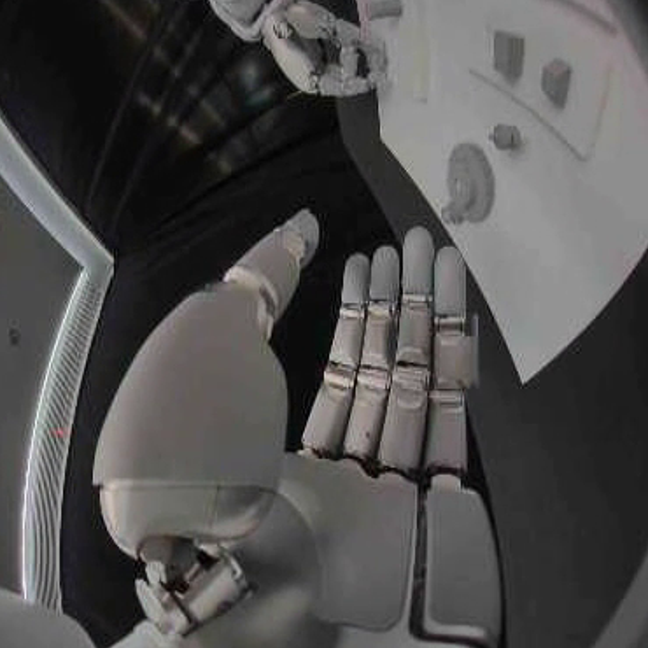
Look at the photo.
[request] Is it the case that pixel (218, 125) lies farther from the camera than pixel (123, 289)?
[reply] No.
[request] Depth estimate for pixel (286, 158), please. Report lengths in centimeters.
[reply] Looks like 108.4 cm.
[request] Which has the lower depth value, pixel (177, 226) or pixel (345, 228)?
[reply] The nearer one is pixel (345, 228).
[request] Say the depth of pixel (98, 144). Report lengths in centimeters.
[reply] Somewhere near 81.7 cm.
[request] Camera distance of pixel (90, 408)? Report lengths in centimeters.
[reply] Pixel (90, 408) sits about 90.6 cm away.
